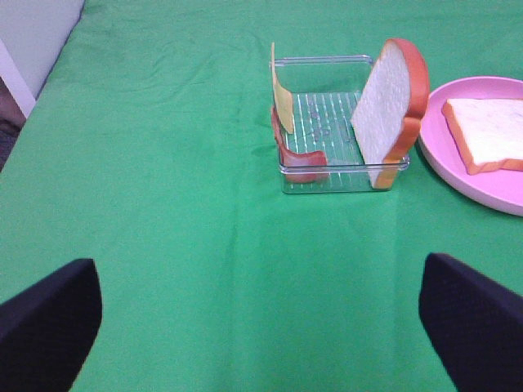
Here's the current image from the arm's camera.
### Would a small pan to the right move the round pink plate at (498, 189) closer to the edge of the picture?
no

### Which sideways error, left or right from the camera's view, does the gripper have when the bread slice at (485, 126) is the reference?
left

